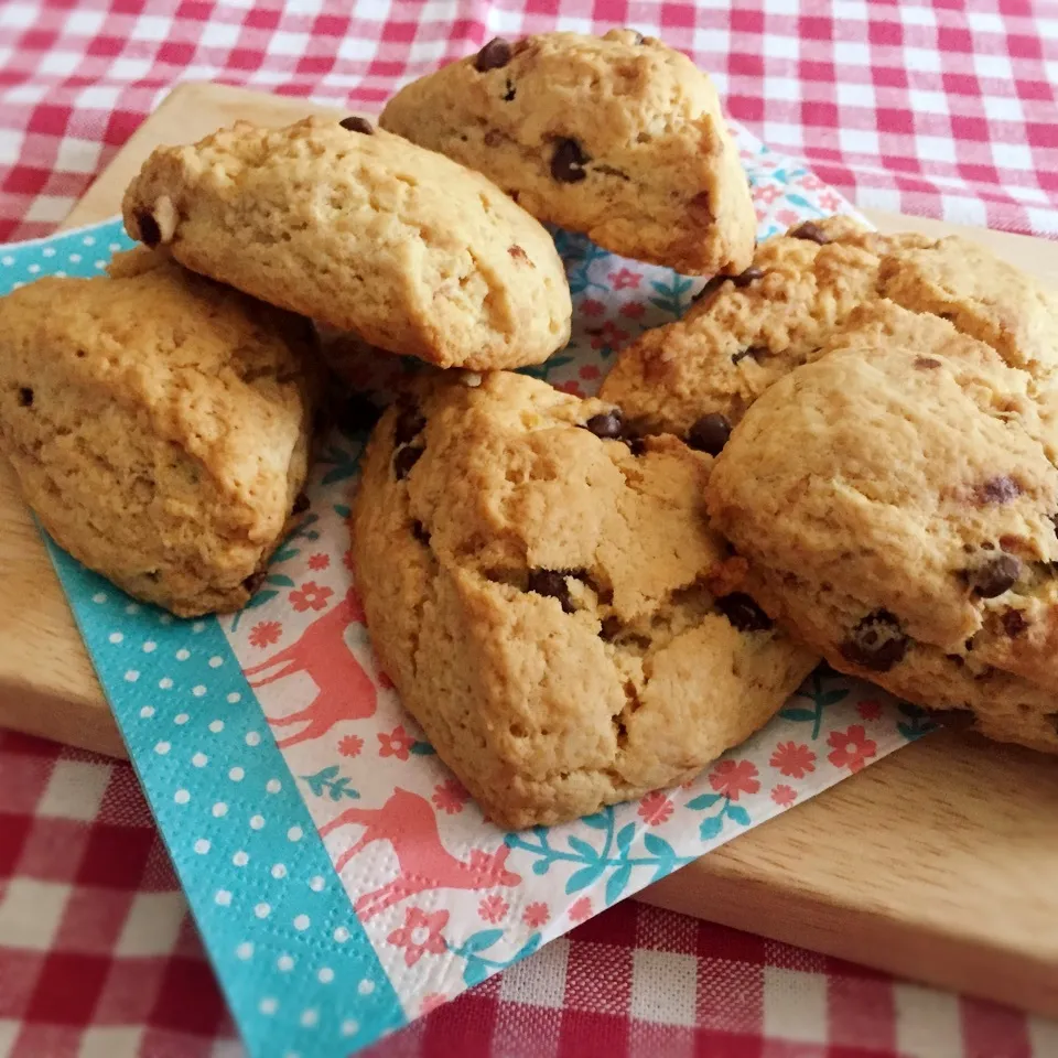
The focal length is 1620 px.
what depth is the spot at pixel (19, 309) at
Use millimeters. Approx. 271 mm
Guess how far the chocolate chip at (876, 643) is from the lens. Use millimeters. Approx. 235 mm
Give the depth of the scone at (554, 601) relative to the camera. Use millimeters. Approx. 241 mm
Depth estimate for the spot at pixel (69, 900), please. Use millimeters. Approx. 252 mm
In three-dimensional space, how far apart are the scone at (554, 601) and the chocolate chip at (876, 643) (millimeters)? Approx. 47 mm
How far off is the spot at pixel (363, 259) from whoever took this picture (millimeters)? Approx. 241 mm
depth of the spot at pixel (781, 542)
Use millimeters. Approx. 235 mm
